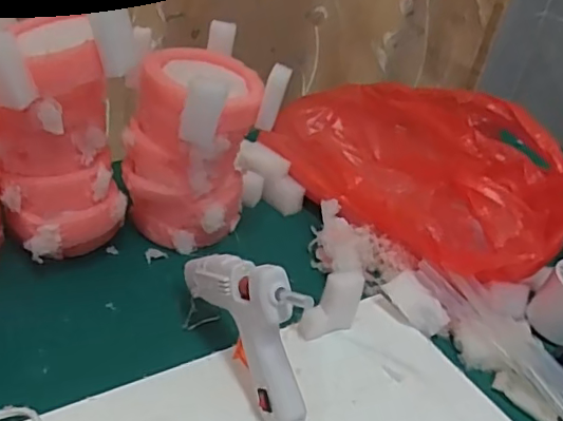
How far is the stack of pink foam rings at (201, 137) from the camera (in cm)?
53.5
